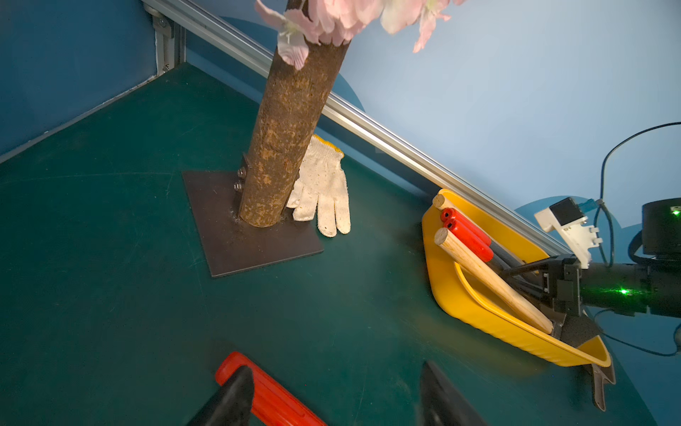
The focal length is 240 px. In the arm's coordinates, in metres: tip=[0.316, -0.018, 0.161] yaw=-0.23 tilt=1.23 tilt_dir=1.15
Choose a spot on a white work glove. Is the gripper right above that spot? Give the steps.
White work glove: pixel (320, 187)
Where the gripper would land: (252, 410)
Offset right in the picture ≈ 0.046 m
Offset up in the picture ≈ 0.279 m
Picture right, in the arm's axes = (cos(yaw), sin(yaw)) = (cos(-0.23), sin(-0.23)) = (0.974, -0.228)
Picture up, in the arm's axes = (-sin(yaw), cos(yaw)) = (0.228, 0.974)
Move = offset right · picture right + offset up · picture up = 0.046 · (0.974, -0.228) + 0.279 · (0.228, 0.974) = (0.108, 0.261) m
Goal = tip + move = (0.316, -0.018) + (0.108, 0.261) = (0.424, 0.243) m
Length of the move = √(0.108² + 0.261²) = 0.282 m
Lined up (within 0.02 m)? 0.282 ≥ 0.02, so no
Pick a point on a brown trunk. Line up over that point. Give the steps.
Brown trunk: pixel (296, 91)
Where the gripper would land: (252, 410)
Offset right in the picture ≈ -0.041 m, ignoring height (the point only appears right of the landing spot because of the viewpoint)
Offset up in the picture ≈ 0.174 m
Picture right, in the arm's axes = (cos(yaw), sin(yaw)) = (cos(-0.23), sin(-0.23)) = (0.974, -0.228)
Picture up, in the arm's axes = (-sin(yaw), cos(yaw)) = (0.228, 0.974)
Move = offset right · picture right + offset up · picture up = -0.041 · (0.974, -0.228) + 0.174 · (0.228, 0.974) = (0.000, 0.179) m
Goal = tip + move = (0.316, -0.018) + (0.000, 0.179) = (0.316, 0.161) m
Length of the move = √(0.000² + 0.179²) = 0.179 m
Already lined up (within 0.02 m)? 0.179 ≥ 0.02, so no
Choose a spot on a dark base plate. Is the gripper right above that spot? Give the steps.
Dark base plate: pixel (242, 247)
Where the gripper would land: (252, 410)
Offset right in the picture ≈ -0.043 m
Offset up in the picture ≈ 0.138 m
Picture right, in the arm's axes = (cos(yaw), sin(yaw)) = (cos(-0.23), sin(-0.23)) = (0.974, -0.228)
Picture up, in the arm's axes = (-sin(yaw), cos(yaw)) = (0.228, 0.974)
Move = offset right · picture right + offset up · picture up = -0.043 · (0.974, -0.228) + 0.138 · (0.228, 0.974) = (-0.010, 0.144) m
Goal = tip + move = (0.316, -0.018) + (-0.010, 0.144) = (0.306, 0.126) m
Length of the move = √((-0.010)² + 0.144²) = 0.144 m
Lined up (within 0.02 m)? 0.144 ≥ 0.02, so no
